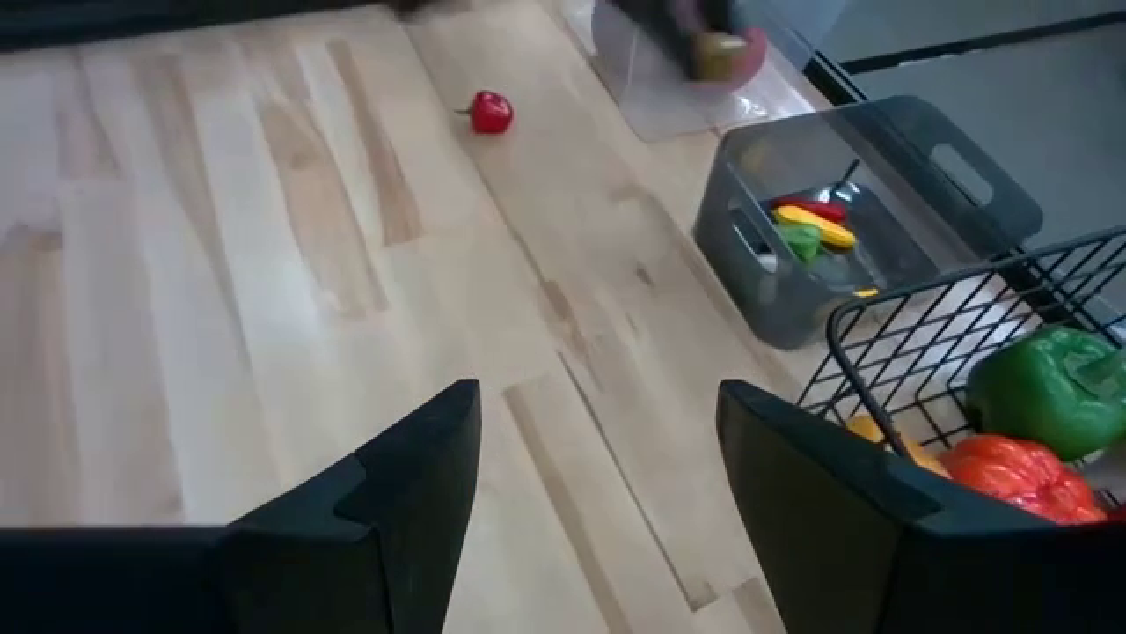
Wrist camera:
First claim: the yellow corn cob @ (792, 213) is closer to the camera than the red pepper @ (1010, 469). Second claim: the red pepper @ (1010, 469) is closer to the camera than the yellow corn cob. Which should be rejected, the second claim or the first claim?
A) the first claim B) the second claim
Answer:
A
If you scatter-plot the objects' pixel coordinates on matplotlib's default y-up axes without inverting them, which of the small red fruit @ (489, 113) or the yellow corn cob is plotted higher?
A) the yellow corn cob B) the small red fruit
Answer:
A
For a time-of-flight sensor at the lens, would the small red fruit @ (489, 113) or the red pepper @ (1010, 469) return its echo later? Select the small red fruit @ (489, 113) or the red pepper @ (1010, 469).
A) the small red fruit B) the red pepper
Answer:
A
Panning a tight window horizontally from the small red fruit @ (489, 113) toward the red pepper @ (1010, 469): is that a pan to the left or right?
A) right B) left
Answer:
A
Of the yellow corn cob or the small red fruit @ (489, 113), which would a right-moving sweep hit last?
A) the yellow corn cob B) the small red fruit
Answer:
A
Which way should a wrist camera swing, left or right, to re-center its view from the yellow corn cob to the red pepper @ (1010, 469)?
A) left B) right
Answer:
B
